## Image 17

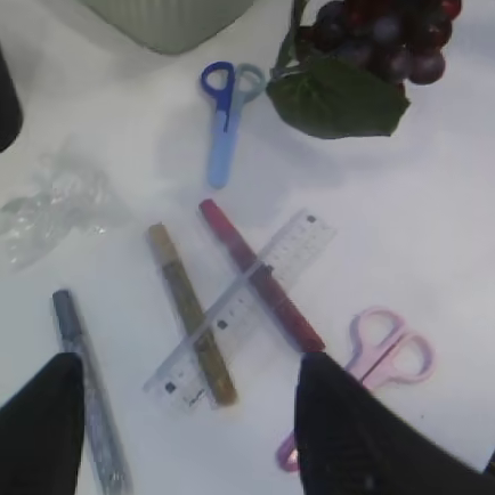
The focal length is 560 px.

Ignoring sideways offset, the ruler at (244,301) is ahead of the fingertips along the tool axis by 23 centimetres.
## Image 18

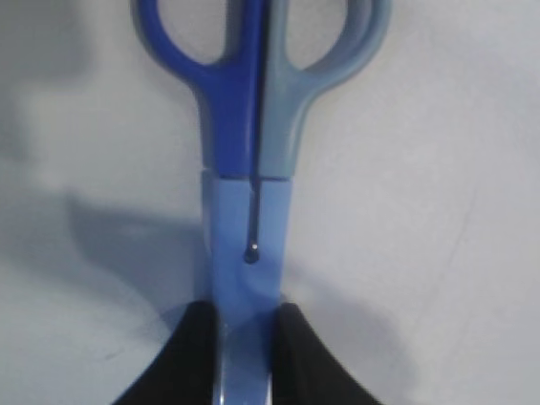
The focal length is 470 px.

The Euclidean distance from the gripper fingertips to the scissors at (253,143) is 5 centimetres.
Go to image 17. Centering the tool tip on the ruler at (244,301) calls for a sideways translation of 4 centimetres to the right.
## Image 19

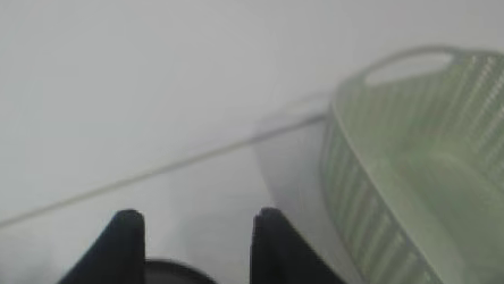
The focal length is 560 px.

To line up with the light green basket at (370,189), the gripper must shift right.
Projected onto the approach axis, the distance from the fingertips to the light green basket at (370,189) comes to 16 centimetres.
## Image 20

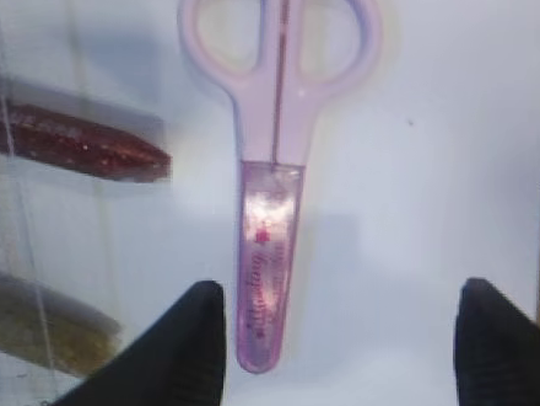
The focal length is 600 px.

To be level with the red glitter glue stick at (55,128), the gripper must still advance 5 centimetres.
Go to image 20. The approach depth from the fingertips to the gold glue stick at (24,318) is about 5 centimetres.
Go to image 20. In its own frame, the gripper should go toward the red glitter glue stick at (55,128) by 7 centimetres to the left and 2 centimetres up.
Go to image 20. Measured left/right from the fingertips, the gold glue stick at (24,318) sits 9 centimetres to the left.
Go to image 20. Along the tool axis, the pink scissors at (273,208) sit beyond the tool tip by 6 centimetres.
